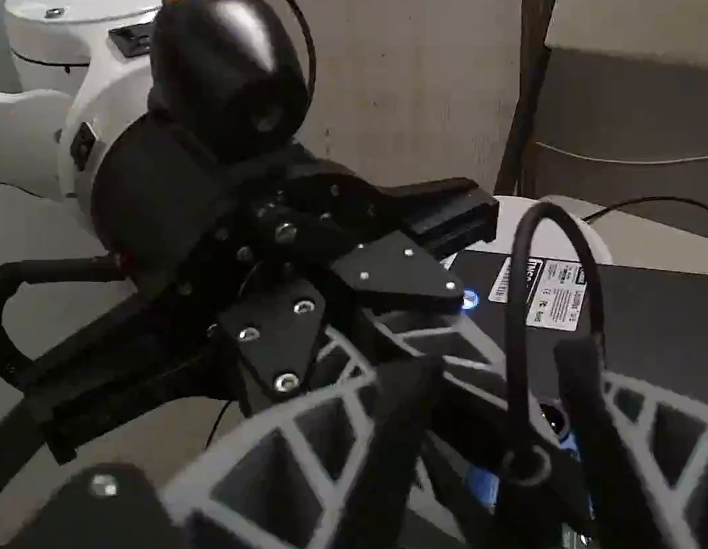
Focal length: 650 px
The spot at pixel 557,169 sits 1.16 m from the camera.
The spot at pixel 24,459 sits 1.27 m from the camera.
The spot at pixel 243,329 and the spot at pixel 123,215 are 0.06 m apart.
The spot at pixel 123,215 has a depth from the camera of 0.21 m.
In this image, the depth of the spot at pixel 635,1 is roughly 0.78 m.
